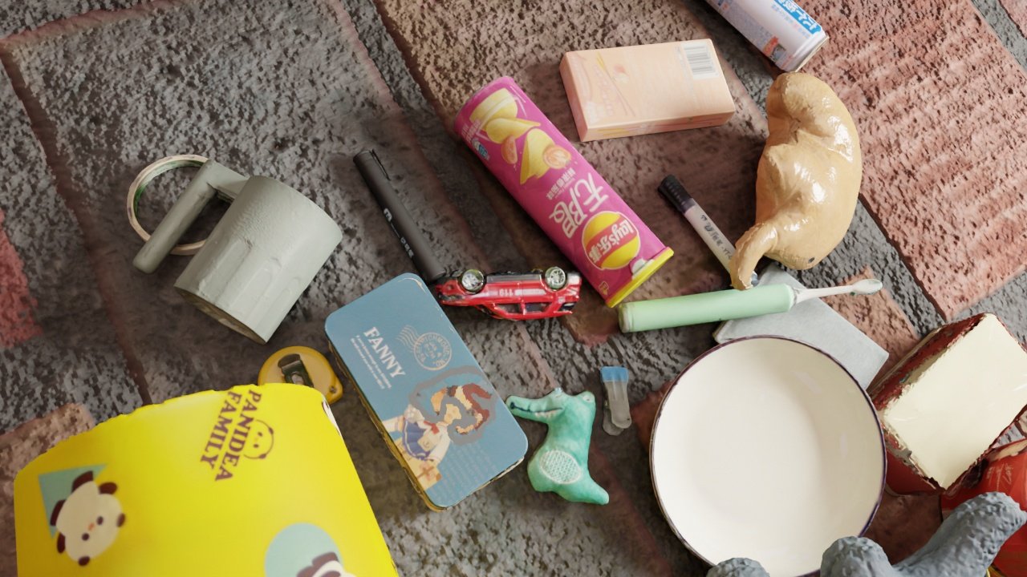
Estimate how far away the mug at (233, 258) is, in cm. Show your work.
Edge pixels: (136, 178), (306, 290)
Actual size ≈ 15.6 cm
Size in pixels = √((306 - 136)² + (290 - 178)²) = 204 px
Focal length ≈ 740 px
Distance = focal length · actual size / size in pixels = 740 · 15.6 / 204 = 56.6 cm
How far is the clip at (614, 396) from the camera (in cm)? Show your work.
Edge pixels: (614, 366), (618, 435)
Actual size ≈ 5.7 cm
Size in pixels = √((618 - 614)² + (435 - 366)²) = 69 px
Distance = focal length · actual size / size in pixels = 740 · 5.7 / 69 = 61.1 cm
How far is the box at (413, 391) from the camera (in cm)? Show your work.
Edge pixels: (361, 296), (485, 486)
Actual size ≈ 17.4 cm
Size in pixels = √((485 - 361)² + (486 - 296)²) = 227 px
Distance = focal length · actual size / size in pixels = 740 · 17.4 / 227 = 56.7 cm
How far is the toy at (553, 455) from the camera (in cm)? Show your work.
Edge pixels: (556, 388), (572, 501)
Actual size ≈ 9.1 cm
Size in pixels = √((572 - 556)² + (501 - 388)²) = 114 px
Distance = focal length · actual size / size in pixels = 740 · 9.1 / 114 = 59.1 cm
